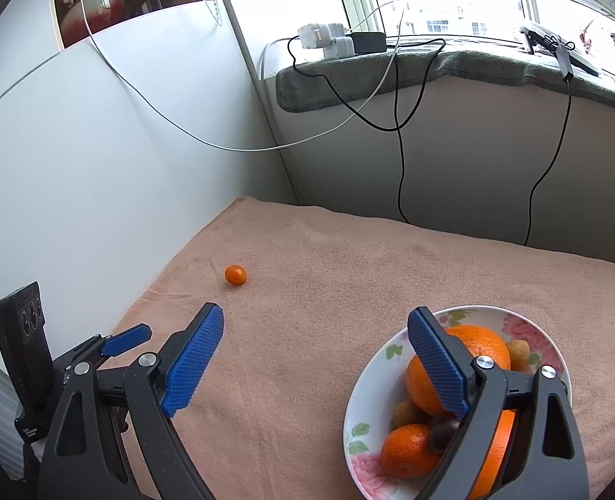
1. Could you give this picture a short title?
Robot Grippers by the Window
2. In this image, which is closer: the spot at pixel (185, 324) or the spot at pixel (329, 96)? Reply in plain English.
The spot at pixel (185, 324) is the nearer one.
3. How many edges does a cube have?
12 edges
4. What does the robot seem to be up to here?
It seems to be gathering or sorting fruit with its grippers.
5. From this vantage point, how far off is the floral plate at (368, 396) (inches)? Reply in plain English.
Roughly 6 inches.
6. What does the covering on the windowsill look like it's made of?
It looks like a soft grey fabric, perhaps a towel.
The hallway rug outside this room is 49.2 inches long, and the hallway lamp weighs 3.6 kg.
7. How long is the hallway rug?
49.2 inches
